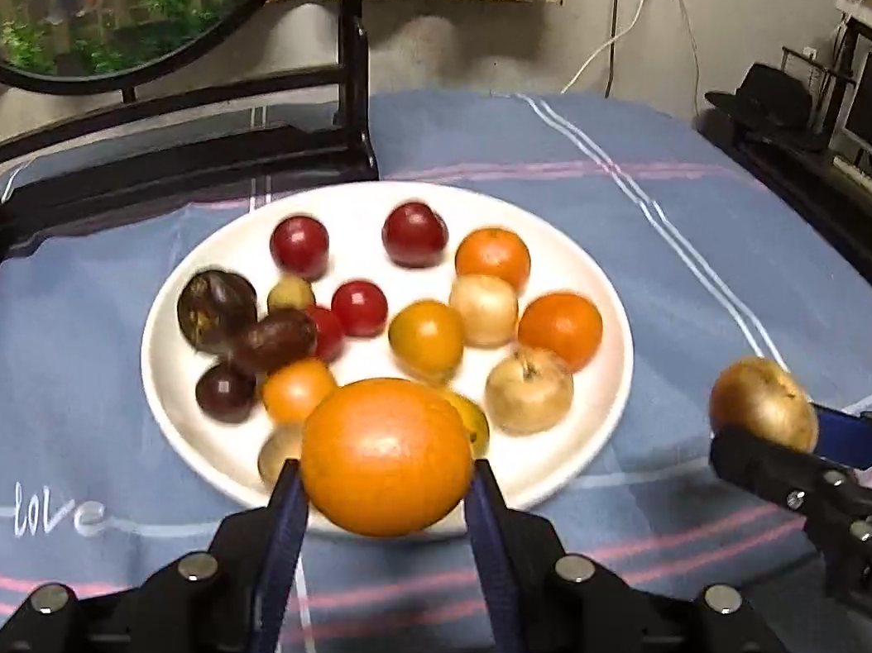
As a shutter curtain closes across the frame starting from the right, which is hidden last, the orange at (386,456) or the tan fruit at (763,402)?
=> The orange
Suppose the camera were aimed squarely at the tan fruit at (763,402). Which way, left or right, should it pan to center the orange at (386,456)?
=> Left
